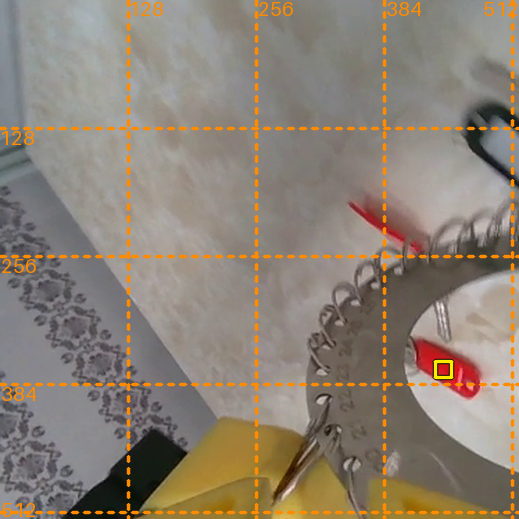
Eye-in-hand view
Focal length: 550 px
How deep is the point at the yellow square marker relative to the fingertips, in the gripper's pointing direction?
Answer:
190 millimetres.
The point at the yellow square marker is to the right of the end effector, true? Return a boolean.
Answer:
True
